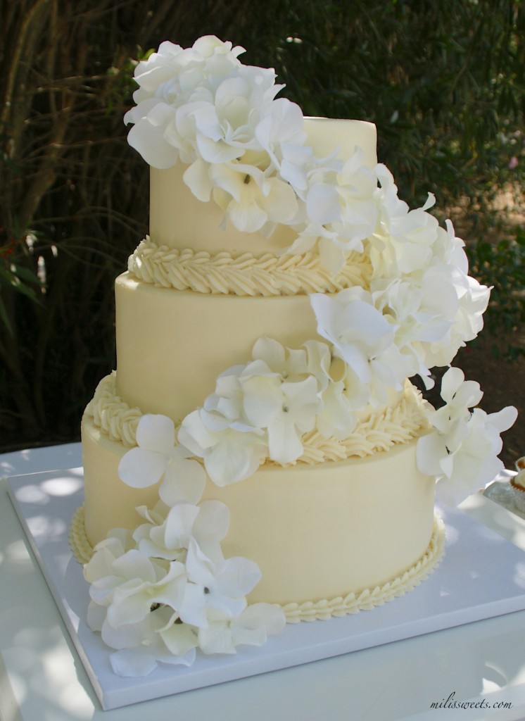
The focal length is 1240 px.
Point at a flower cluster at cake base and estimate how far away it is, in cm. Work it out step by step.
Position in the image: (173, 569)
Edges: (155, 416), (186, 665)
Span in pixels = sqrt((186 - 155)^2 + (665 - 416)^2) = 251 px
Real span: about 17.4 cm
Distance from the camera = focal length * real span / span in pixels = 1240 * 17.4 / 251 = 86.0 cm
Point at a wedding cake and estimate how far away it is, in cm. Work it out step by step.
Position in the image: (269, 374)
Edges: (252, 642), (274, 76)
Span in pixels = sqrt((274 - 252)^2 + (642 - 76)^2) = 566 px
Real span: about 40.0 cm
Distance from the camera = focal length * real span / span in pixels = 1240 * 40.0 / 566 = 87.6 cm
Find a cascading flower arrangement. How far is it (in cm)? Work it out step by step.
Position in the image: (279, 382)
Edges: (214, 650), (297, 105)
Span in pixels = sqrt((297 - 214)^2 + (650 - 105)^2) = 551 px
Real span: about 37.9 cm
Distance from the camera = focal length * real span / span in pixels = 1240 * 37.9 / 551 = 85.3 cm
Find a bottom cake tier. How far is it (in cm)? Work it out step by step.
Position in the image: (300, 526)
Edges: (87, 493), (441, 546)
Span in pixels = sqrt((441 - 87)^2 + (546 - 493)^2) = 358 px
Real span: about 26.1 cm
Distance from the camera = focal length * real span / span in pixels = 1240 * 26.1 / 358 = 90.4 cm
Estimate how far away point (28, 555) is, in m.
1.005
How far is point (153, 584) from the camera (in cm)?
85.0
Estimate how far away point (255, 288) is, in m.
0.870
